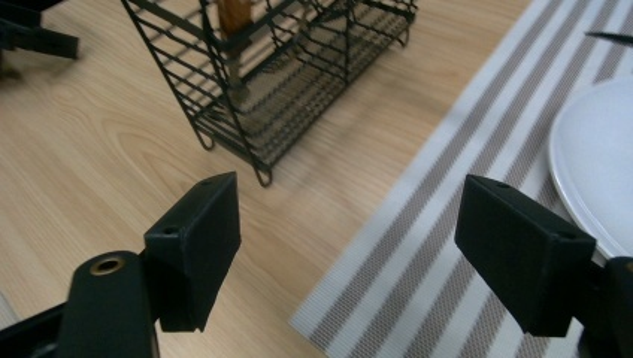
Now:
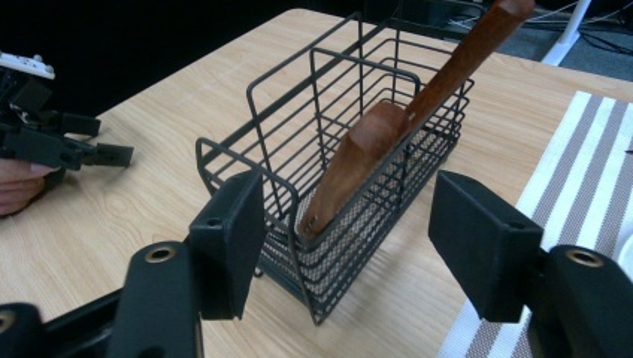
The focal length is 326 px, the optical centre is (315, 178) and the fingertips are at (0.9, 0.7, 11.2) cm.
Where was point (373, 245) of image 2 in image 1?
[314, 113]
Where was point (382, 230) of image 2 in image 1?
[324, 100]
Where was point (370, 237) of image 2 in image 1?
[310, 106]
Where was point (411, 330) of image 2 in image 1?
[355, 188]
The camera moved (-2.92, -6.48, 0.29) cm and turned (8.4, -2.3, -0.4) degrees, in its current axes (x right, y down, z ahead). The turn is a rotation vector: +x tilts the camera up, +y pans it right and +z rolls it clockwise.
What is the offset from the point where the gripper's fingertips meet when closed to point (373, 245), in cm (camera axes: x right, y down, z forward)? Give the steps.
In image 1: (314, 113)
Lens distortion: small
With the camera's turn undone = (314, 113) rotated by (-8.4, 2.3, 0.4) degrees = (327, 162)
Parallax in y = 162 - 245 = -83 px
Pixels from centre = 162 - 178 = -16 px
Depth = (focal length * move down - pixels from centre * move ahead) / parallax = (326 * (-6.48) - (-16) * 0.29) / (-83) = (-2112.48 - (-4.64)) / (-83) = -2107.84 / (-83) = 25.4 cm
Right of the camera = (x - centre x) * depth / focal length = (373 - 315) * 25.4 / 326 = 4.5 cm
Down from the camera = (y - centre y) * depth / focal length = (245 - 178) * 25.4 / 326 = 5.2 cm
From the fingertips = (right, down, depth) - fingertips = (4.5, 5.2, 25.4) - (0.9, 0.7, 11.2) = (3.6, 4.5, 14.2) cm
Would closing now pinch that exact spot? no
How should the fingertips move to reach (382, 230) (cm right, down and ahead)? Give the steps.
In image 1: (324, 100)
Lens distortion: small
With the camera's turn undone = (324, 100) rotated by (-8.4, 2.3, 0.4) degrees = (337, 149)
Parallax in y = 149 - 230 = -81 px
Pixels from centre = 149 - 178 = -29 px
Depth = (focal length * move down - pixels from centre * move ahead) / parallax = (326 * (-6.48) - (-29) * 0.29) / (-81) = (-2112.48 - (-8.41)) / (-81) = -2104.07 / (-81) = 26.0 cm
Right of the camera = (x - centre x) * depth / focal length = (382 - 315) * 26.0 / 326 = 5.3 cm
Down from the camera = (y - centre y) * depth / focal length = (230 - 178) * 26.0 / 326 = 4.1 cm
From the fingertips = (right, down, depth) - fingertips = (5.3, 4.1, 26.0) - (0.9, 0.7, 11.2) = (4.4, 3.4, 14.8) cm
Would closing now pinch that exact spot? no
